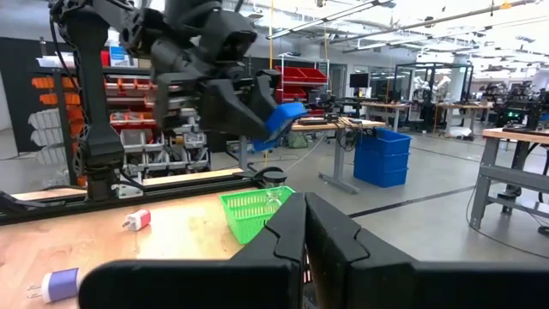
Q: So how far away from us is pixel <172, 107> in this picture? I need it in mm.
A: ~275 millimetres.
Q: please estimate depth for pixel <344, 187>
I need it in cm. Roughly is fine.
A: ~312 centimetres.
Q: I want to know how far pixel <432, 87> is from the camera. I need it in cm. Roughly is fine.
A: ~553 centimetres.
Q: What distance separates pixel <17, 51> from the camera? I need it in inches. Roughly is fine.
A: ~134 inches.
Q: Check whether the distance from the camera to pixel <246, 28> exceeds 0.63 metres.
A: Nope.
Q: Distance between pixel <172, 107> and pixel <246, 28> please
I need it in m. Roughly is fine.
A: ~0.12 metres.
